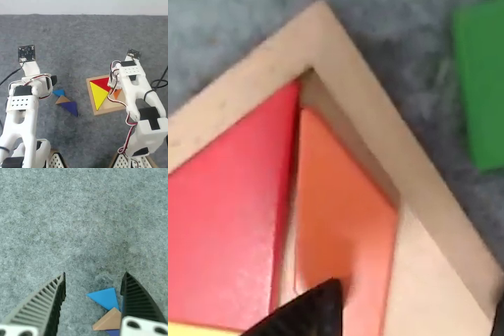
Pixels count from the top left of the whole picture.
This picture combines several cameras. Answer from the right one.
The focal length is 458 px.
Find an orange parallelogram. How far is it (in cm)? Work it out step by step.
Location: (345, 223)
Endpoints: (297, 234), (395, 239)
Apparent size = √((395 - 297)² + (239 - 234)²) = 98 px
Real size ≈ 2.6 cm
Distance from the camera = focal length · real size / apparent size = 458 · 2.6 / 98 = 12.2 cm
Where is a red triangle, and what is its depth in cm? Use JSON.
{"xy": [194, 241], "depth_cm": 12.1}
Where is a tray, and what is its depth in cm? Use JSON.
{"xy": [385, 101], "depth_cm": 10.4}
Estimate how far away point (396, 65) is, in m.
0.107
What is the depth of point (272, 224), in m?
0.118
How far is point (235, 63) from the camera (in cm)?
11.0
